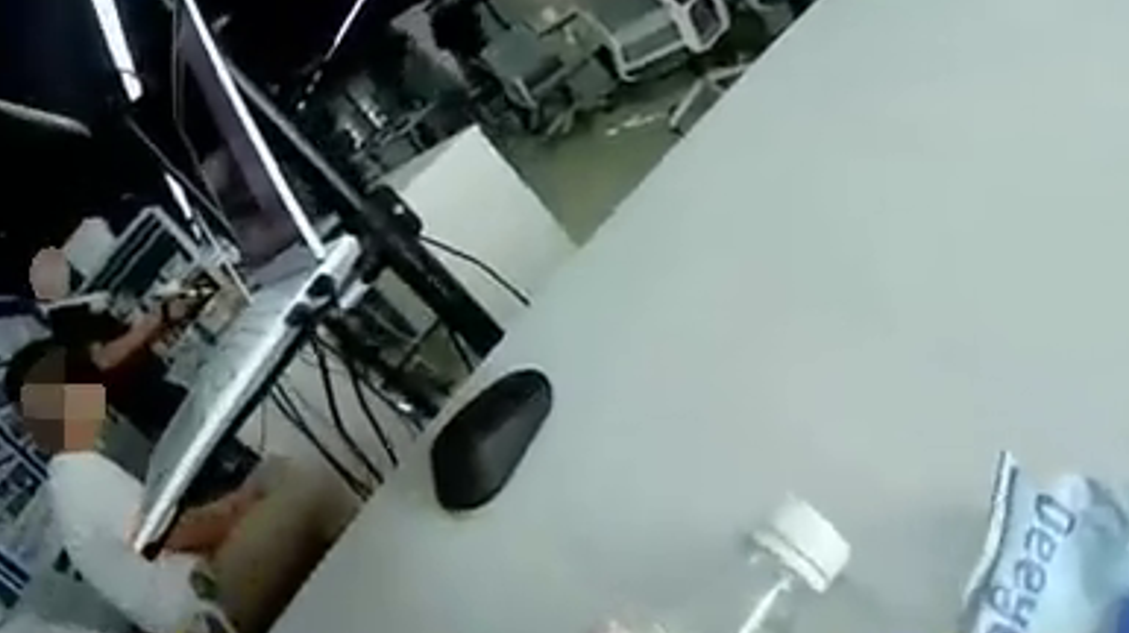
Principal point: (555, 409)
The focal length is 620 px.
**Estimate where the black mouse is relative to the camera in 3D, returning x, y, z in inches with axes x right, y down, z forward.**
(-2.5, 1.6, 13.9)

